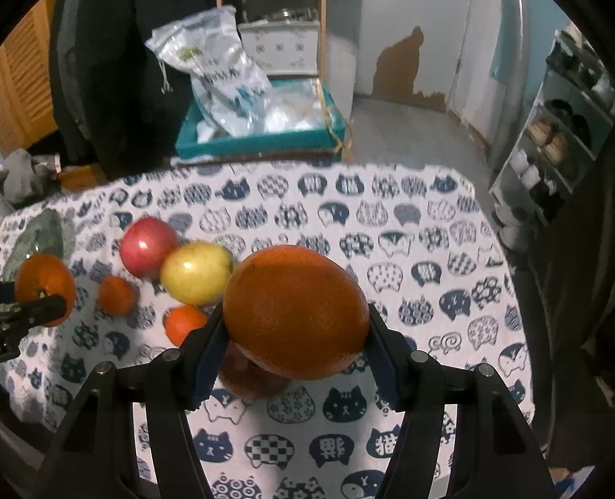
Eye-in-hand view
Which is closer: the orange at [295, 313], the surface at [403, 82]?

The orange at [295, 313]

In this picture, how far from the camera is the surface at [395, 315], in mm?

244 mm

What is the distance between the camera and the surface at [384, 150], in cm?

104.0 cm

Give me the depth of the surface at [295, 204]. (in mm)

314 mm

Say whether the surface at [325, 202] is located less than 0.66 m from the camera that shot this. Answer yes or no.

Yes

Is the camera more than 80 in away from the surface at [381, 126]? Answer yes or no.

No

